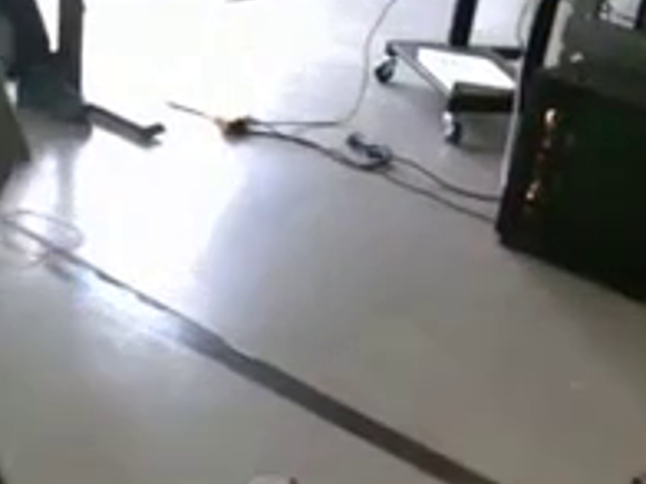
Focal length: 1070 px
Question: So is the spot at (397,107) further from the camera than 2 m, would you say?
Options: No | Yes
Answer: Yes

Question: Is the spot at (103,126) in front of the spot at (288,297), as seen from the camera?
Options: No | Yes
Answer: No

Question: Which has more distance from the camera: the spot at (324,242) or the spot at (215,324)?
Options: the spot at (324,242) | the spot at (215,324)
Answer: the spot at (324,242)

